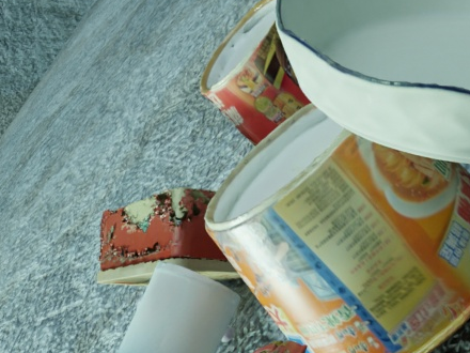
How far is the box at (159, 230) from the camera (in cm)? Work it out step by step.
Opposite edges: (97, 276), (239, 276)
Real span: about 11.5 cm
Span in the image = 239 - 97 = 142 px
Focal length: about 980 px
Distance from the camera = focal length * real span / span in the image = 980 * 11.5 / 142 = 79.4 cm
